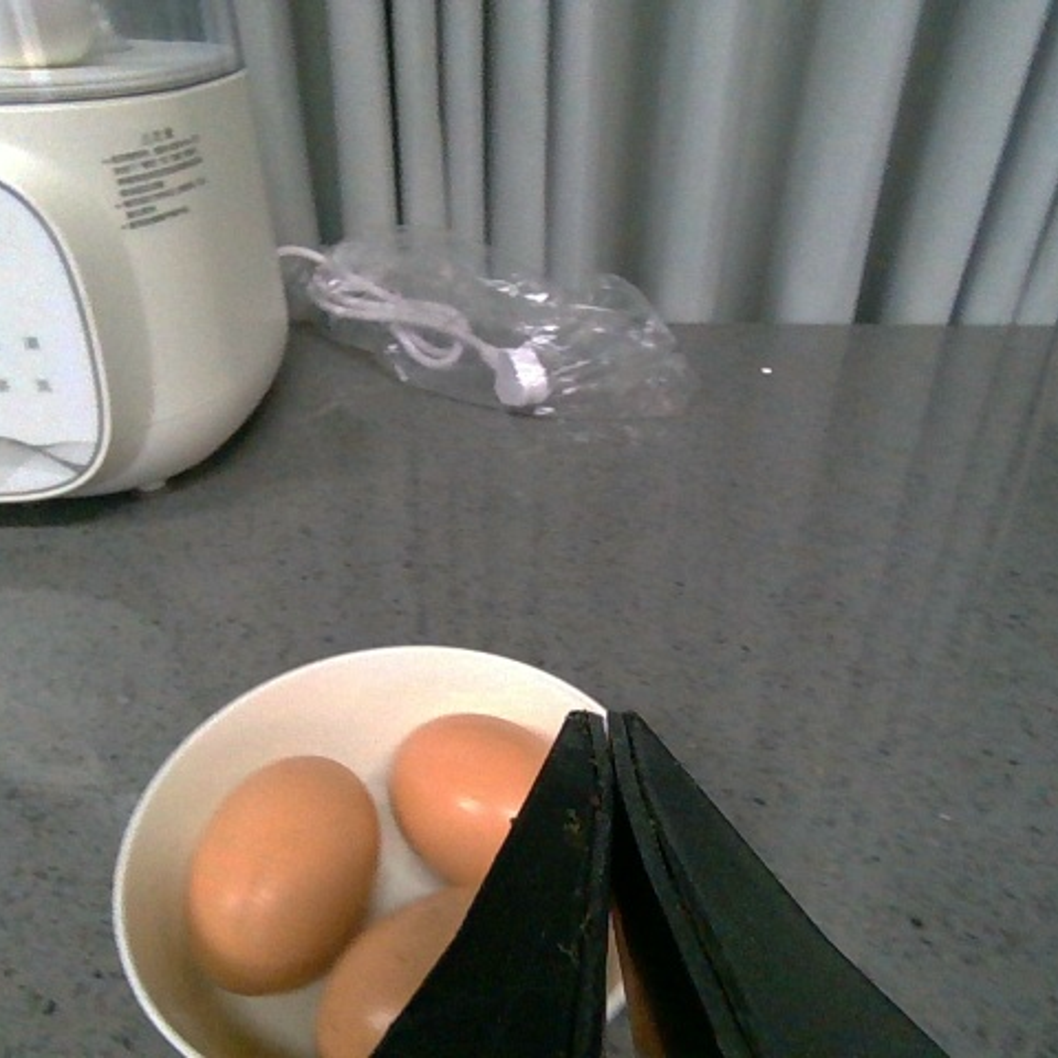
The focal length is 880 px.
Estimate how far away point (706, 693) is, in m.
0.288
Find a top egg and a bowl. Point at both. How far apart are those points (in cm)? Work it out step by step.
Top egg: at (468, 765), depth ≈ 20.4 cm
Bowl: at (349, 706), depth ≈ 22.7 cm
Gap in the image plane ≈ 3.3 cm
Depth gap = 22.7 − 20.4 = 2.3 cm
Distance = √(gap in the image plane² + depth gap²) = √(3.3² + 2.3²) = 4.0 cm
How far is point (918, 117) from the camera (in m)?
0.557
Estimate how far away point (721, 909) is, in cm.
6.8
